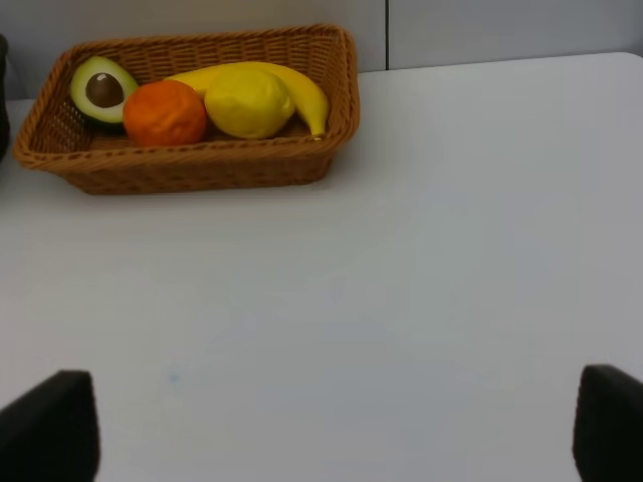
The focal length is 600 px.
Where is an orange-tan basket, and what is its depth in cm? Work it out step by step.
Location: (202, 172)
Opposite edges: (22, 125), (359, 101)
Size in pixels = sqrt((359 - 22)^2 + (125 - 101)^2) = 338 px
True size: about 29.6 cm
Depth = focal length * true size / size in pixels = 600 * 29.6 / 338 = 52.5 cm
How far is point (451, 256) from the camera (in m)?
0.48
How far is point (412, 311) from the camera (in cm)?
45.0
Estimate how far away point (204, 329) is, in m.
0.46
